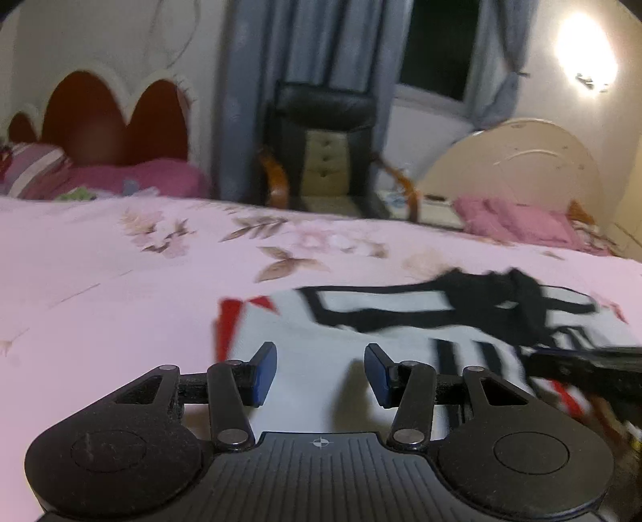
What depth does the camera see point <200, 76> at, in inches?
Approximately 43.0 in.
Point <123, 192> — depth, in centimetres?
Estimated at 97.1 cm.
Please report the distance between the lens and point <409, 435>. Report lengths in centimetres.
Somewhere near 6.2 cm.
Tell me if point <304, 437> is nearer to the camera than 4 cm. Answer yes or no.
No
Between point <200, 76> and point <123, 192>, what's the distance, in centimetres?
Somewhere around 65.4 cm.
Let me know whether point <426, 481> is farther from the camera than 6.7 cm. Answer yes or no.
No
